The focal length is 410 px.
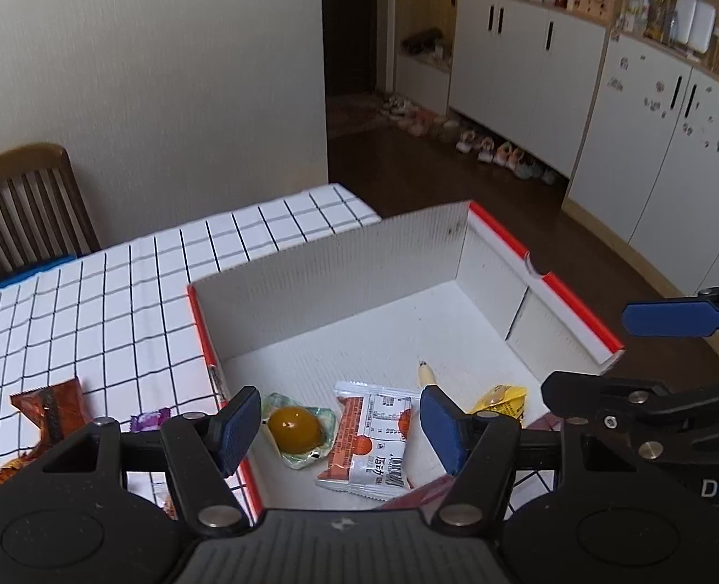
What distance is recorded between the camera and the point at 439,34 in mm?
2355

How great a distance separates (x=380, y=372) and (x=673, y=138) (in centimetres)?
155.4

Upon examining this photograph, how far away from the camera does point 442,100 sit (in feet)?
7.568

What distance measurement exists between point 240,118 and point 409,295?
0.895m

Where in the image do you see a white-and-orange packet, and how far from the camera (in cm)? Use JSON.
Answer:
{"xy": [371, 439], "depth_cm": 28.8}

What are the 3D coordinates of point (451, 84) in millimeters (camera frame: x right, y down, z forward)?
(549, -1214, 2163)

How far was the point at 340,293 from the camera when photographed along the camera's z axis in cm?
37.8

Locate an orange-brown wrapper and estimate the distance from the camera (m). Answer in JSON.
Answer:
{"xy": [52, 409], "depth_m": 0.265}

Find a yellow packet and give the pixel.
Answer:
(502, 400)

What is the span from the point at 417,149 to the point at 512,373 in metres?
2.075

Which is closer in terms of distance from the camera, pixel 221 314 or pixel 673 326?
pixel 673 326

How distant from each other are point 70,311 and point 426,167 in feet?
6.335

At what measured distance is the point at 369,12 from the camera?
2357 mm

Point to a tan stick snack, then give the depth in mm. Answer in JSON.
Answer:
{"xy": [427, 373], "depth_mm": 351}

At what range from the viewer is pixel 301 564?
49mm

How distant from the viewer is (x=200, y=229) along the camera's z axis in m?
0.505

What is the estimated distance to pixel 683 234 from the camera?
1.245 metres

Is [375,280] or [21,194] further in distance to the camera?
[21,194]

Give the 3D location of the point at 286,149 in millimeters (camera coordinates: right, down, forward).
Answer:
(-220, -440, 1202)

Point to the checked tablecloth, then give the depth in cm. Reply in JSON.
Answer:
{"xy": [71, 304], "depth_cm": 40.8}

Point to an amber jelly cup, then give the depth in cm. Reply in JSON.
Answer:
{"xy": [294, 429], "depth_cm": 29.1}

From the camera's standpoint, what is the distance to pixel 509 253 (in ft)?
1.118

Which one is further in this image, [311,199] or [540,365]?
[311,199]
